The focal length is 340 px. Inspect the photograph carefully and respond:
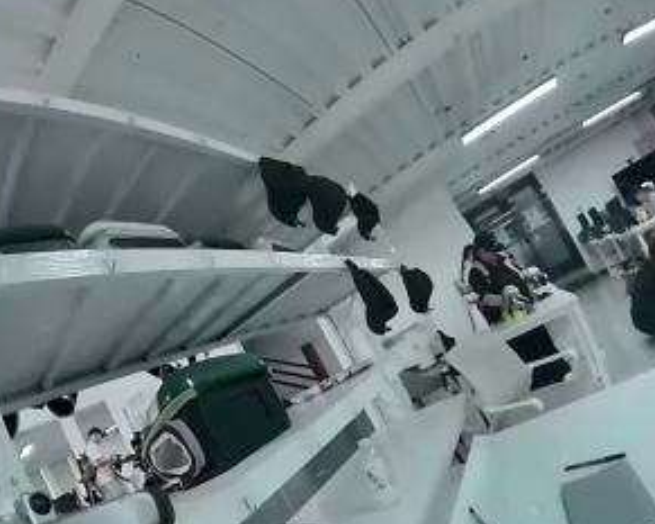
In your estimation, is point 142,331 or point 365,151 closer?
point 142,331

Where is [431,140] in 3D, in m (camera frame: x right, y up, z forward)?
(1.278, 1.547, 4.313)

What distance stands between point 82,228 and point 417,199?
5.242 m

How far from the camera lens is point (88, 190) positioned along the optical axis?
34.12 inches

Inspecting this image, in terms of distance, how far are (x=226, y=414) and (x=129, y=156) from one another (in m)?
0.735

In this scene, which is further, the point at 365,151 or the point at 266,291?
the point at 365,151

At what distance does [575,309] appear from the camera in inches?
75.82

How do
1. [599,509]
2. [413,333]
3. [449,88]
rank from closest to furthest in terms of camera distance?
[599,509] < [449,88] < [413,333]

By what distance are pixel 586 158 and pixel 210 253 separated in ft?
20.992

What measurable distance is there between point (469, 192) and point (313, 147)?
3.789 m

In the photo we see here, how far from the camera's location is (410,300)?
1891 mm

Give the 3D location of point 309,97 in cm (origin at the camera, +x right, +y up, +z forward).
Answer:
(-12.3, 125.9, 262.2)

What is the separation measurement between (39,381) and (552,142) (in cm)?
675.4

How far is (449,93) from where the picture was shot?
11.427ft

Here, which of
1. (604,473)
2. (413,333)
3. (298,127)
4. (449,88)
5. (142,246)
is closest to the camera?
(604,473)

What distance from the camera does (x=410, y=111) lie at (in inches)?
137.50

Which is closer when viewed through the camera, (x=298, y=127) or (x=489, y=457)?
(x=489, y=457)

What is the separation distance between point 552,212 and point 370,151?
11.367ft

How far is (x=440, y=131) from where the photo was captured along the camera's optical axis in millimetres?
4207

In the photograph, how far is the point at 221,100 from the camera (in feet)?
7.124

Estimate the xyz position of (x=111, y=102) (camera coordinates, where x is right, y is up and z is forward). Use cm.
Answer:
(-112.4, 93.0, 166.4)

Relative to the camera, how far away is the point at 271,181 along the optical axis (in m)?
1.085

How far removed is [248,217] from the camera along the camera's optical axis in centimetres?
154.0
